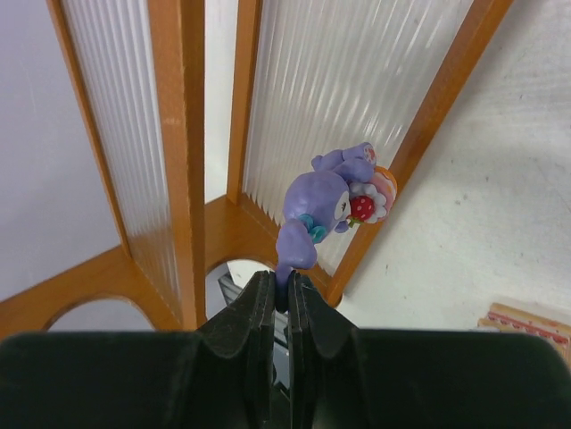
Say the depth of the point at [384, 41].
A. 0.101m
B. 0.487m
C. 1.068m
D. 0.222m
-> D.
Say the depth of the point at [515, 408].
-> 0.029m
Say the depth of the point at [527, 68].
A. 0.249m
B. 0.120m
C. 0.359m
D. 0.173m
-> D.
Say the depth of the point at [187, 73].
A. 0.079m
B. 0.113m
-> B.
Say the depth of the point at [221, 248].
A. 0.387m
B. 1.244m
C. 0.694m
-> A.
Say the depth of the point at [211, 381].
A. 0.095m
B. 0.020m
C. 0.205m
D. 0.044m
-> D.
